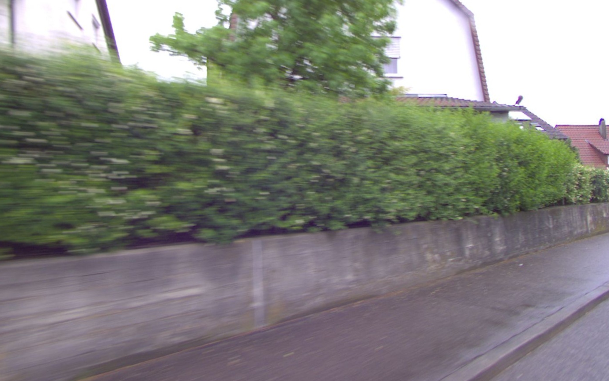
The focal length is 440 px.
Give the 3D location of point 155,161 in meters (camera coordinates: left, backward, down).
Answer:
(1.29, -3.67, -0.24)

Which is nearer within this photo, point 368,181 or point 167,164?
point 167,164

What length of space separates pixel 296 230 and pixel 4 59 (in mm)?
3091

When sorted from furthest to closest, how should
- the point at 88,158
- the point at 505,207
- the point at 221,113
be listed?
the point at 505,207 → the point at 221,113 → the point at 88,158

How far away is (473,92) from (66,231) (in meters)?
15.6

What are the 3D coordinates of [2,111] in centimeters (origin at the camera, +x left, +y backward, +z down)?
(200, -270, -50)

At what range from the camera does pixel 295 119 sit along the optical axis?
4.45 m

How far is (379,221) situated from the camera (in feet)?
18.6

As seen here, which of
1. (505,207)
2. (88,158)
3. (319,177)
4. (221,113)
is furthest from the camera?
(505,207)

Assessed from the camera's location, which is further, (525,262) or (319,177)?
(525,262)

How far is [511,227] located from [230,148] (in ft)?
22.1

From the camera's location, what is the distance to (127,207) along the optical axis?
10.8ft

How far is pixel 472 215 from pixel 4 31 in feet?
23.2

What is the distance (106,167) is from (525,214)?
28.5ft

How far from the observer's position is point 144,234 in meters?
3.93

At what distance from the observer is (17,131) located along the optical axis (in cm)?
271

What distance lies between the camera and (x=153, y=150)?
3456mm

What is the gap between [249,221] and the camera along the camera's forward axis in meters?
4.24

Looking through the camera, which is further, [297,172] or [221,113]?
[297,172]

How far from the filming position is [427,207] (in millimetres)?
6470

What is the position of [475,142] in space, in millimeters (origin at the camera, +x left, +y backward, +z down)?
(-2689, -7291, -735)

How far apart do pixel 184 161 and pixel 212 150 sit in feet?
0.95

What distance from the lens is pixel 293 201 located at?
464 cm
